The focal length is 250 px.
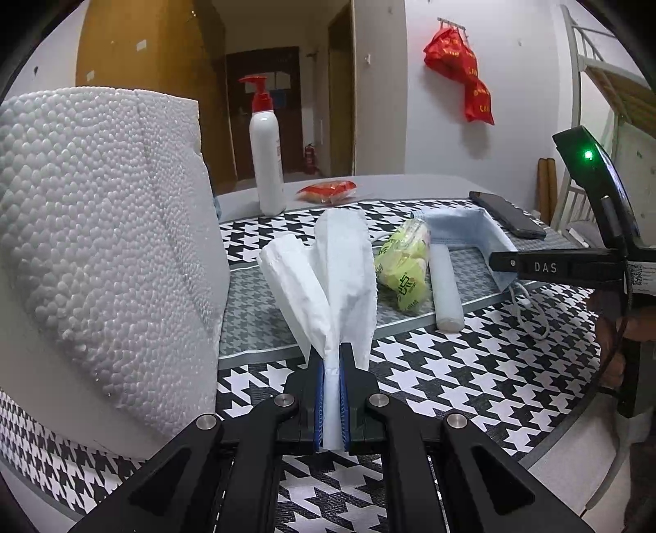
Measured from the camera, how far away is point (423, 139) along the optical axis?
1.161 m

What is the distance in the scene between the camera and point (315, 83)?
2582mm

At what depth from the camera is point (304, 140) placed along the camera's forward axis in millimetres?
3330

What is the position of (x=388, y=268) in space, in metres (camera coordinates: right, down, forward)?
(0.044, -0.012, 0.184)

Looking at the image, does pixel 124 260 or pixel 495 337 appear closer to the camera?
pixel 124 260

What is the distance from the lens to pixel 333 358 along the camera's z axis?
0.357 ft

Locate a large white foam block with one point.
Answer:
(99, 246)

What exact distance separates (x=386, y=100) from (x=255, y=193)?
1317mm

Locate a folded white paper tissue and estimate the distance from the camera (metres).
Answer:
[328,282], 0.129 metres

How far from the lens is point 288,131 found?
3.191 m

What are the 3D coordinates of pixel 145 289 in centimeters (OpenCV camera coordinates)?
(-6.8, 0.2, 7.5)

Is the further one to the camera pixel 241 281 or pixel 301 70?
pixel 301 70

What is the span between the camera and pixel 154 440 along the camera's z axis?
0.069 meters

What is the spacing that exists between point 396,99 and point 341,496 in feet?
5.182

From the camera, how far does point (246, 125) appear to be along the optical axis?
2.975m

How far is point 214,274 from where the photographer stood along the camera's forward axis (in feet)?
0.558

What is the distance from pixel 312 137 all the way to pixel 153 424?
396.9 centimetres

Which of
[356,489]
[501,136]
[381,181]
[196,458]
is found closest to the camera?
[196,458]

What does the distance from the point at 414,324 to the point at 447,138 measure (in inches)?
57.91
